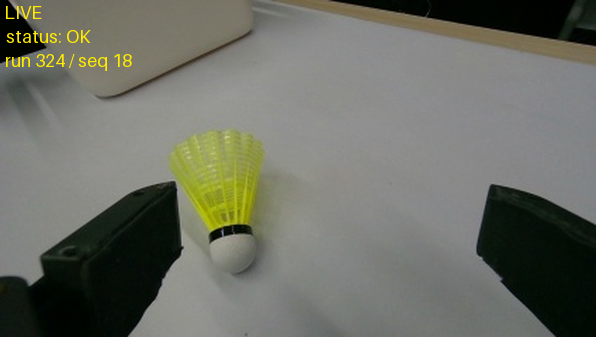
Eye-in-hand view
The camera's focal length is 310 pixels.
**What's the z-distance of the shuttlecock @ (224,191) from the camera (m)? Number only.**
0.183

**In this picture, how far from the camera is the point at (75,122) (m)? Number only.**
0.334

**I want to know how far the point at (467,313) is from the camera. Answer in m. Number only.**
0.147

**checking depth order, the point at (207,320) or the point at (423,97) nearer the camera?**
point at (207,320)

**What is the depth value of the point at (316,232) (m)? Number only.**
0.193

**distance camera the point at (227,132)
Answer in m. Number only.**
0.194

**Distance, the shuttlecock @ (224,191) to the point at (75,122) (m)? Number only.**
0.259

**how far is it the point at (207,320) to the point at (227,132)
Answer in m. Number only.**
0.110

